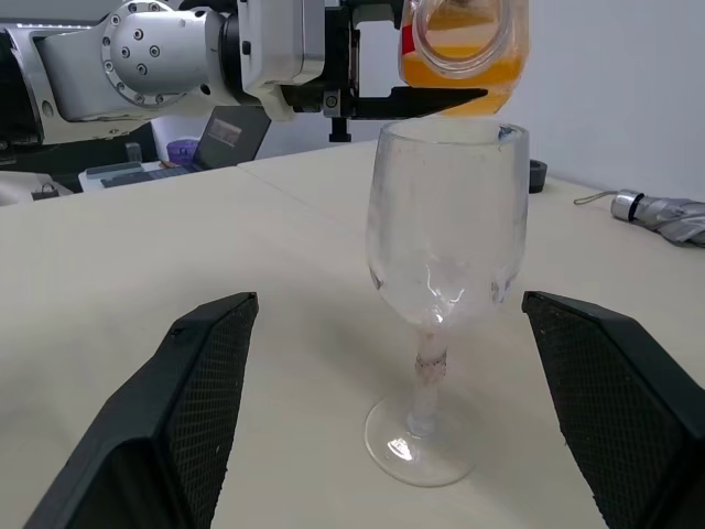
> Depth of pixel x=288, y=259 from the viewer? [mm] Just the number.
443
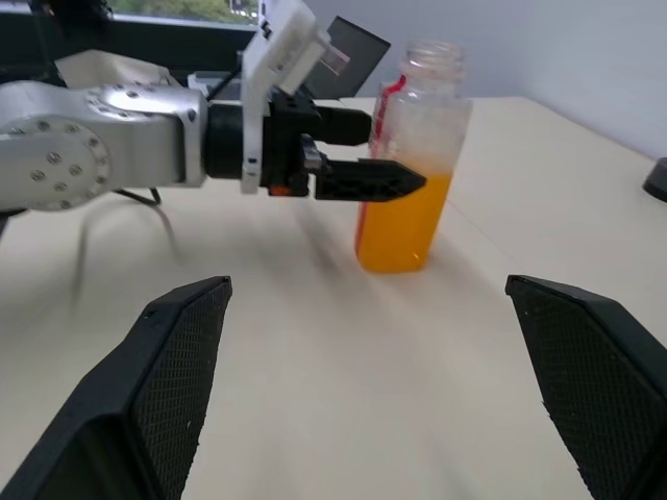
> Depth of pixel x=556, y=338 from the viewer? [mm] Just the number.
84
